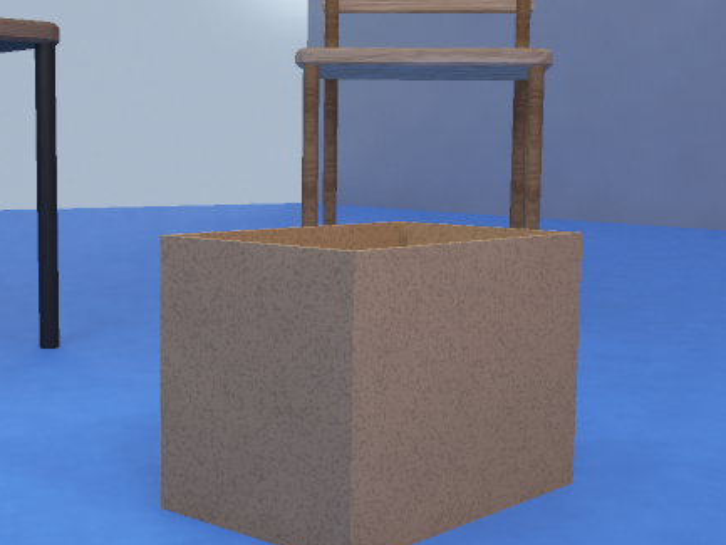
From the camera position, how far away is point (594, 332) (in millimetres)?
1947

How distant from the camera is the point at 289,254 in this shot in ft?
2.768

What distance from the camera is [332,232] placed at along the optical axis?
1079mm

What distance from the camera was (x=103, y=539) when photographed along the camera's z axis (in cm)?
87.6

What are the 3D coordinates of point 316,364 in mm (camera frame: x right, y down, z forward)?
(-33, 64, 834)

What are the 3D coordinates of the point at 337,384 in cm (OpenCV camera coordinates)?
(-1.7, 7.7, 82.2)

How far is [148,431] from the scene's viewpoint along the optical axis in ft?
3.980

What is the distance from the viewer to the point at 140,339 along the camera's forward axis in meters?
1.799

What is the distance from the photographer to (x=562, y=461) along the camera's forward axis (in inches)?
40.89

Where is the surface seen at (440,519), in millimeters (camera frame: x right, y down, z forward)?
(58, 186, 905)

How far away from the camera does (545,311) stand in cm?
99.8

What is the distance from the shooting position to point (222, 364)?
89.6 centimetres

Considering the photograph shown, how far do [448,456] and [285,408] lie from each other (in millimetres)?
137

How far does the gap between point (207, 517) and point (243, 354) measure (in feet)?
0.453
